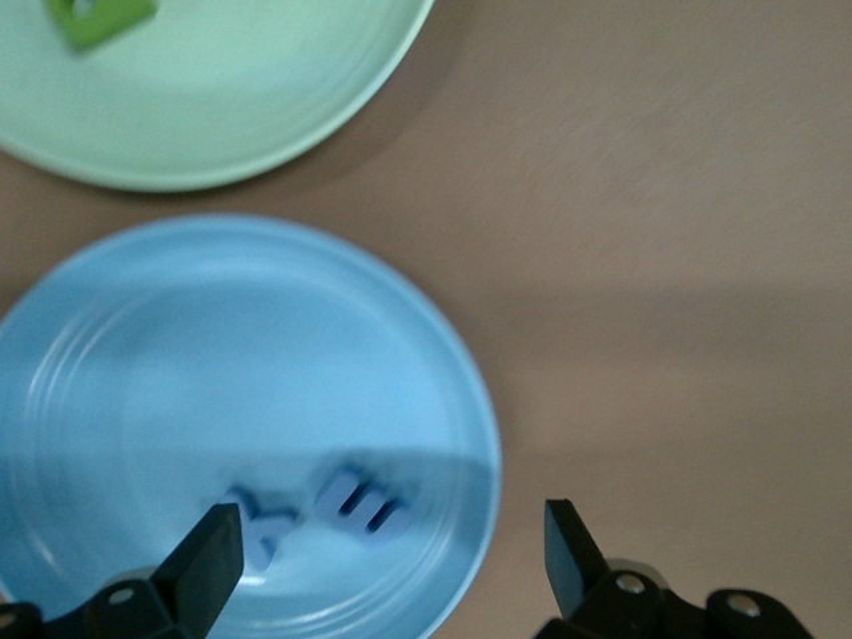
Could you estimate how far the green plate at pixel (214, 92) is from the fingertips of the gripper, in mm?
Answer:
162
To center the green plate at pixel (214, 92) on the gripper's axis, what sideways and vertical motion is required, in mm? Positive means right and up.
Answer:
(-68, 141)
